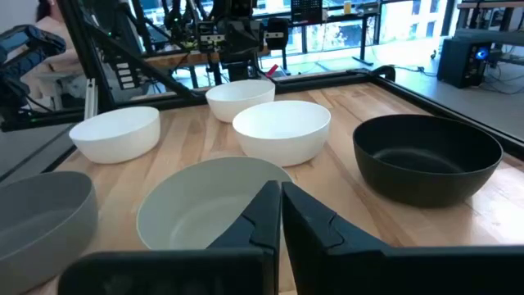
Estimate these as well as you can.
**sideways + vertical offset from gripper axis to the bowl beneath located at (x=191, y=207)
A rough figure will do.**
Left 10 cm, down 13 cm.

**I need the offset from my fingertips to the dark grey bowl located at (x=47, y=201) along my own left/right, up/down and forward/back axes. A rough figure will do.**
Left 30 cm, down 14 cm, forward 21 cm.

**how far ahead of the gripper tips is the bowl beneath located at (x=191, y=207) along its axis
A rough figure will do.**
Around 18 cm.

